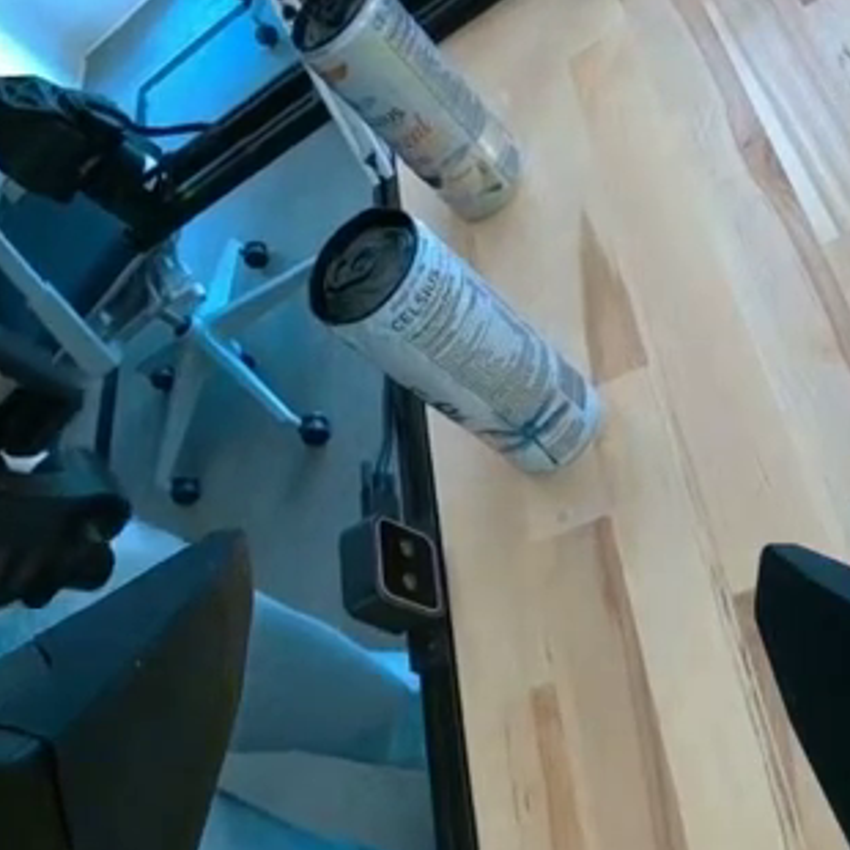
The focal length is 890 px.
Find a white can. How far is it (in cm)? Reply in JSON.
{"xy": [404, 300], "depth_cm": 34.4}
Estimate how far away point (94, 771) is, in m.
0.065
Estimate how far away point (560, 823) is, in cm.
37.9
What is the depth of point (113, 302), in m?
1.882
